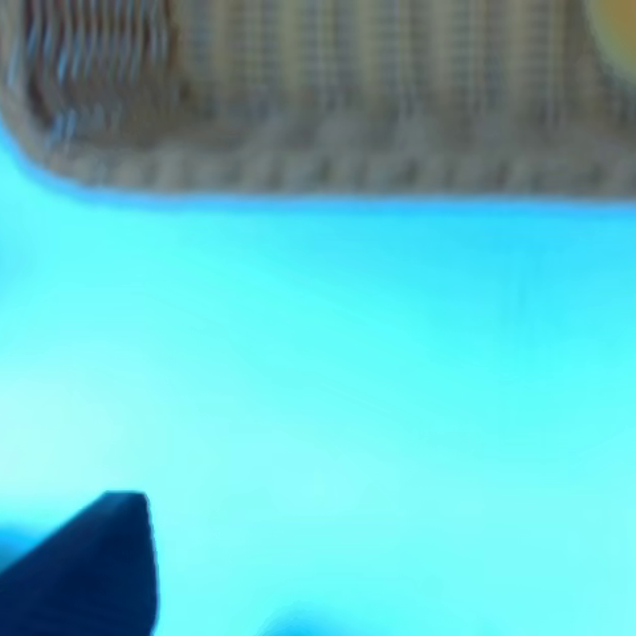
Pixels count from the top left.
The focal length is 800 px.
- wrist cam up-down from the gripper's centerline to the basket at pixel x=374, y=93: 4 cm up
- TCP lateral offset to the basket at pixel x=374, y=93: 1 cm left
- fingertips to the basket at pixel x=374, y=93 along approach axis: 18 cm
